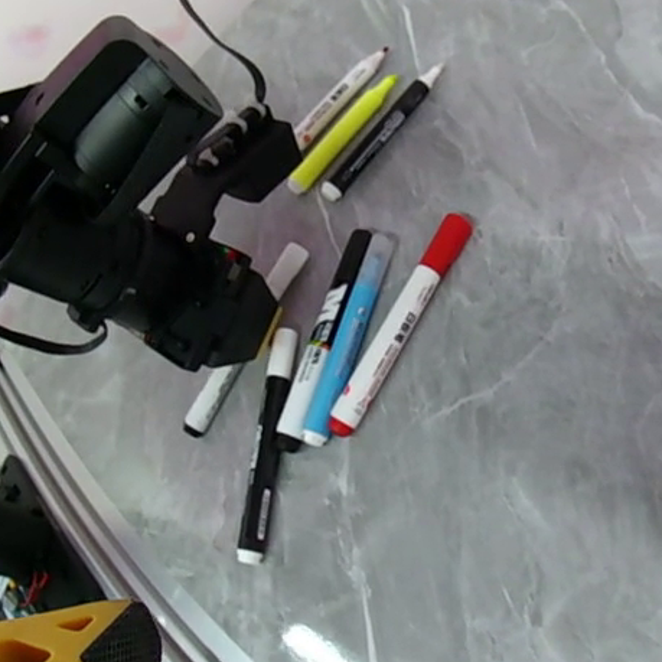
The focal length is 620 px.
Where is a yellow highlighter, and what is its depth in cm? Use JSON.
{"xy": [368, 104], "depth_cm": 43.3}
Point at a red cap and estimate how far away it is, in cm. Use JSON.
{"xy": [453, 235], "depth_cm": 35.4}
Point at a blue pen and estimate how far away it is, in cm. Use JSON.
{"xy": [361, 305], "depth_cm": 36.2}
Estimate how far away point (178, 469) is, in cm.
38.1
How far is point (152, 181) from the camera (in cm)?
22.1
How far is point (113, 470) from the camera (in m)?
0.404
